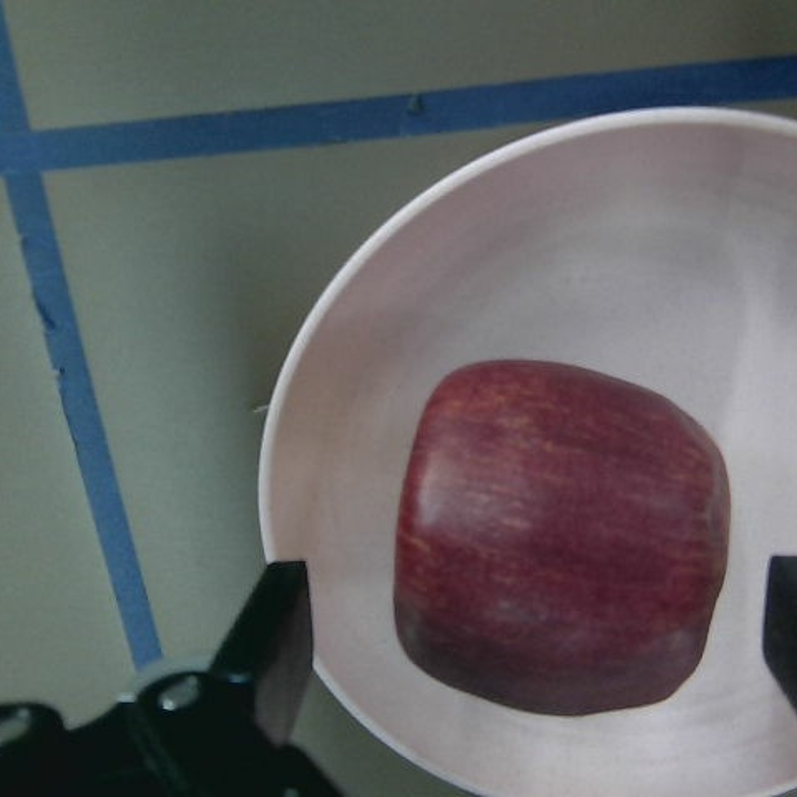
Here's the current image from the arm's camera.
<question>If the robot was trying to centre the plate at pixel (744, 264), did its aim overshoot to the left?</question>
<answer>yes</answer>
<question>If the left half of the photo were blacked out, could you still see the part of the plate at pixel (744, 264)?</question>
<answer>yes</answer>
